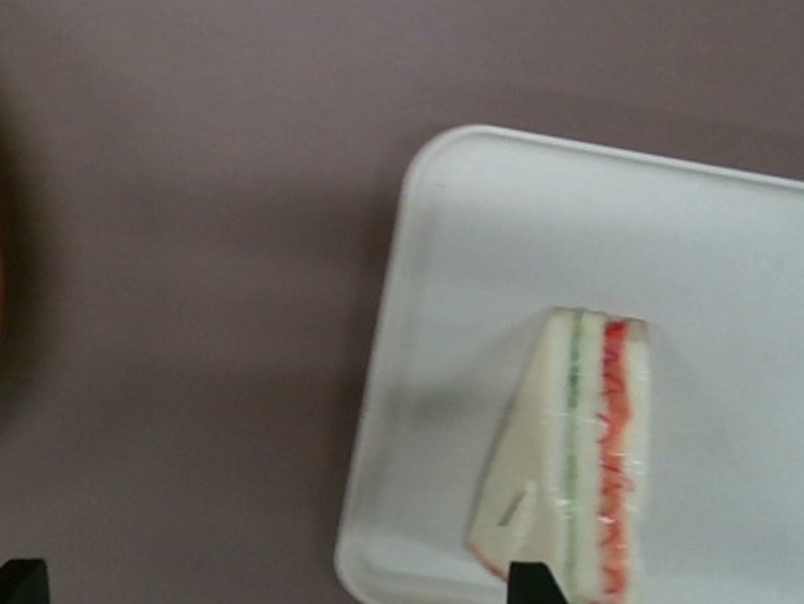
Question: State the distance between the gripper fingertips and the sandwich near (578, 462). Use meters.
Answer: 0.215 m

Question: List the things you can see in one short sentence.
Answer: I can see a wrapped sandwich, a white tray, a brownish-grey surface, dark gripper tips at the bottom edge and part of a dark, blurry shape at the left edge.

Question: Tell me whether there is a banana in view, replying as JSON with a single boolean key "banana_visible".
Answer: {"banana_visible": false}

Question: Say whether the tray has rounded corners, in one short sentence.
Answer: Yes, the tray's visible corners are rounded.

